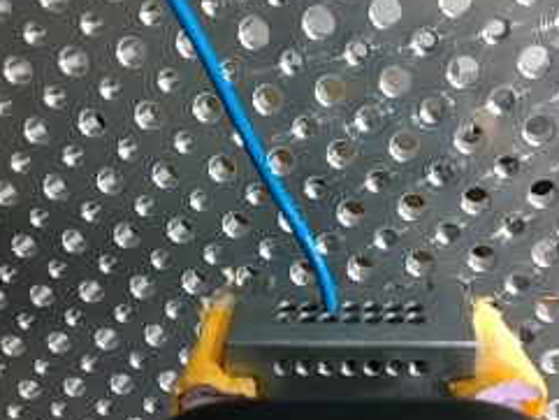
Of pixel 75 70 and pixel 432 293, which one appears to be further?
pixel 75 70

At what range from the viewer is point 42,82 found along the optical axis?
23.5 cm

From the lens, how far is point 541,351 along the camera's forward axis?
22.8cm

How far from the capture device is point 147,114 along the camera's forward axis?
23.2cm

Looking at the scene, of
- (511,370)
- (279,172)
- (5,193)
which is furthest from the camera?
(5,193)

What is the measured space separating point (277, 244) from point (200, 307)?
0.038 metres

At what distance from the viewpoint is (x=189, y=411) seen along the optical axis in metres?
0.084

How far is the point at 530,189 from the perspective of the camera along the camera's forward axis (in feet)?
0.689

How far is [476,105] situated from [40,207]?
15.3 cm

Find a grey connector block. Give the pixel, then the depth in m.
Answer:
[351, 342], 0.115 m

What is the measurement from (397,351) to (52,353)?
0.196 meters

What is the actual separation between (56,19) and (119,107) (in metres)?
0.032

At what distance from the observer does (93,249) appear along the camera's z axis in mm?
254

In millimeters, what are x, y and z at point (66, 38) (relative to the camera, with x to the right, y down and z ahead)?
(-66, -54, 228)

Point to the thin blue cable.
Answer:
[240,105]

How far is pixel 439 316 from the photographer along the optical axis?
0.394ft

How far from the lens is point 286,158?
227 mm

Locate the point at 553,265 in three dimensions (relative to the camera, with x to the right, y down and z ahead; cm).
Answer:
(8.7, 1.8, 21.6)

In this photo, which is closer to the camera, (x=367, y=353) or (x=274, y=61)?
(x=367, y=353)
